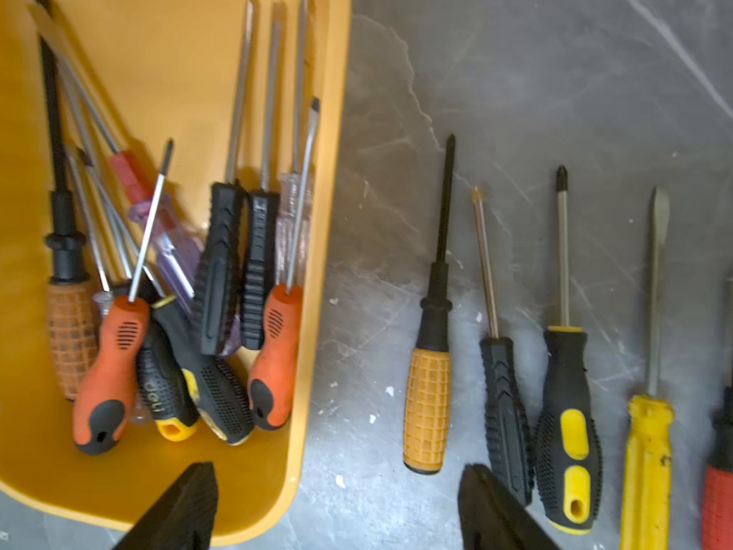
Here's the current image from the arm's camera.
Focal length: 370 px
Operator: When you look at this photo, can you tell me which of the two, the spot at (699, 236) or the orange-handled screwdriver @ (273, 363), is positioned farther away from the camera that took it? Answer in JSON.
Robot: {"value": "spot at (699, 236)"}
